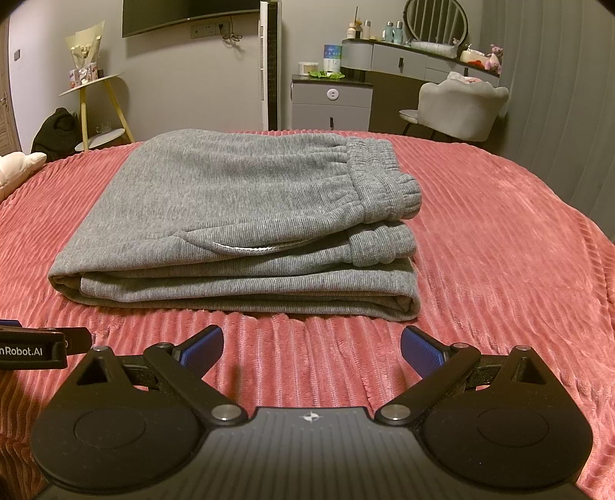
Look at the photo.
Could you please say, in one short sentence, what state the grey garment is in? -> The grey garment is folded.
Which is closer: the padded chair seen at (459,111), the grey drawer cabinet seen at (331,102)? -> The padded chair
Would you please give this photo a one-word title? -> Bedroom
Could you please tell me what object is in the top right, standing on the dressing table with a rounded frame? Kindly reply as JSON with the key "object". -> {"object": "mirror"}
